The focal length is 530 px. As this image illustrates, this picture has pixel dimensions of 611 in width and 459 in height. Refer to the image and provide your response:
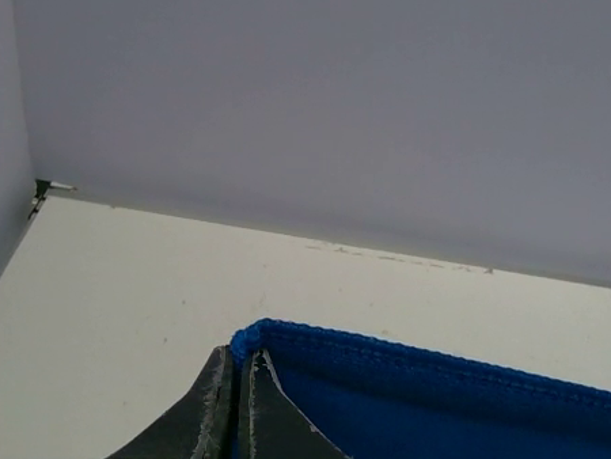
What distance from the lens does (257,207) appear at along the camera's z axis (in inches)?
30.96

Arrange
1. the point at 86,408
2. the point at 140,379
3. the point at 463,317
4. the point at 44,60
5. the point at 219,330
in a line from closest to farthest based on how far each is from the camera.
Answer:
the point at 86,408
the point at 140,379
the point at 219,330
the point at 44,60
the point at 463,317

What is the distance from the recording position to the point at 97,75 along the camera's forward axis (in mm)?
661

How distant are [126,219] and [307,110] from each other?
0.283 metres

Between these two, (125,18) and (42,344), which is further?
(125,18)

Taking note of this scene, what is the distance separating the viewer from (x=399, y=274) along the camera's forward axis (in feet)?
2.471

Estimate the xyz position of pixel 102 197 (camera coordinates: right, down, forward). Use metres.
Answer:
(-0.294, -0.046, 0.753)

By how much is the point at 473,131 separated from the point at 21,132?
0.596 metres

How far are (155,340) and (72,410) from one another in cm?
11.7

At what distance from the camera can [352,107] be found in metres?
0.697

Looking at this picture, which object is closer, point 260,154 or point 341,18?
point 341,18

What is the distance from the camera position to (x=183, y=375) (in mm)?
544

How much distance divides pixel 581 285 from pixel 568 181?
17.7cm

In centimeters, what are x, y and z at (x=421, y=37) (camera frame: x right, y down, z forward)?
(13.5, -22.5, 64.5)

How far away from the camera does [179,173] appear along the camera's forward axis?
0.750 meters

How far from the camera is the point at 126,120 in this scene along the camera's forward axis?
2.296 ft

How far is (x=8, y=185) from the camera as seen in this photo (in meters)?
0.658

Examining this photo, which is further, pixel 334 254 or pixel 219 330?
pixel 334 254

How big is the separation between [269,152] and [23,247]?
0.339 metres

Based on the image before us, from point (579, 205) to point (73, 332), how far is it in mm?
710

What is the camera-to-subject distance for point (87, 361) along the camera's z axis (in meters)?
0.529

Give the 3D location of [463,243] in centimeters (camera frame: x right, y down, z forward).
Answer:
(24.4, 2.3, 83.7)

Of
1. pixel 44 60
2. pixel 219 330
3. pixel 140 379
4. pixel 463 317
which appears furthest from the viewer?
pixel 463 317
